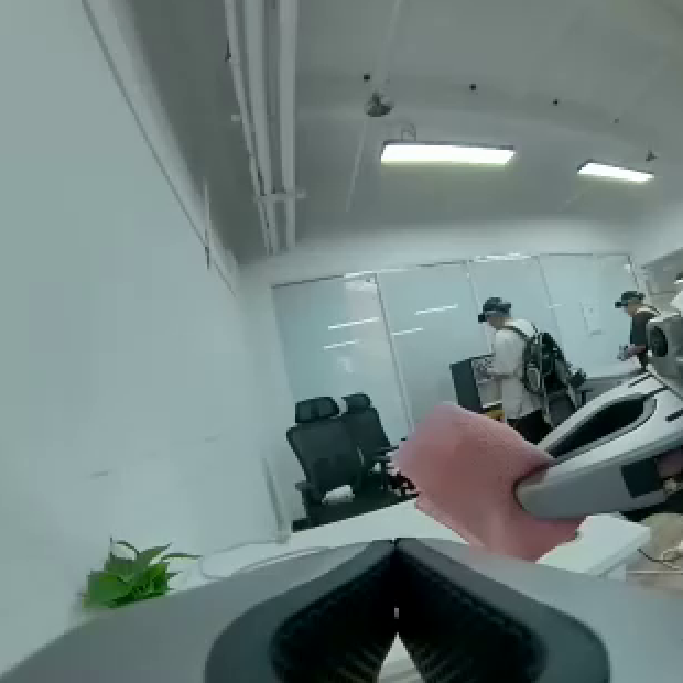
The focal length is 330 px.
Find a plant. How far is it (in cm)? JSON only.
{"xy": [133, 578], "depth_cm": 40.0}
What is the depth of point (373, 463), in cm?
266.9
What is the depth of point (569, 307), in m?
3.925
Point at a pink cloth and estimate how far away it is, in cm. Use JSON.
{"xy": [465, 459], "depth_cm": 19.7}
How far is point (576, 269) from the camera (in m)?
4.007
